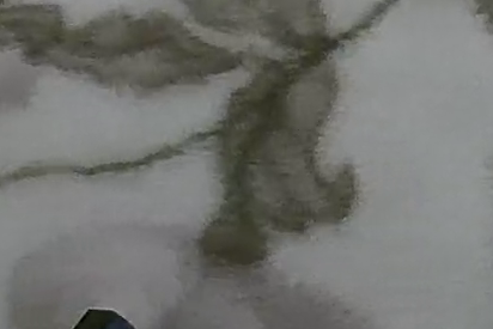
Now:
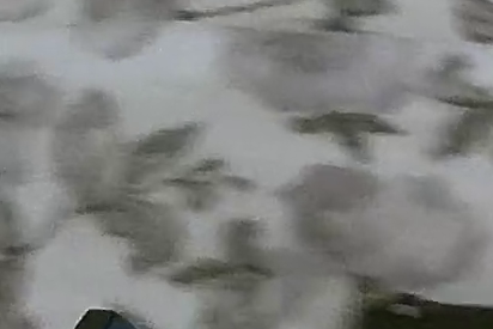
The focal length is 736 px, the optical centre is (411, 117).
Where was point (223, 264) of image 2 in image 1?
out of view
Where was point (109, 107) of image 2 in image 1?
out of view
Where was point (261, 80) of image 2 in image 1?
out of view
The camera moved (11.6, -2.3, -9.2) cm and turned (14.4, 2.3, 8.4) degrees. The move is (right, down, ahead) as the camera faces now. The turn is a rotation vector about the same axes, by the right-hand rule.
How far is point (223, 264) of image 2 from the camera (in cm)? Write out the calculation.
Match in image 1: out of view, so can't triangulate
Estimated depth ≈ 23.5 cm
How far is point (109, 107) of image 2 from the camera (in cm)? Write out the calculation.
Match in image 1: out of view, so can't triangulate
Estimated depth ≈ 26.0 cm
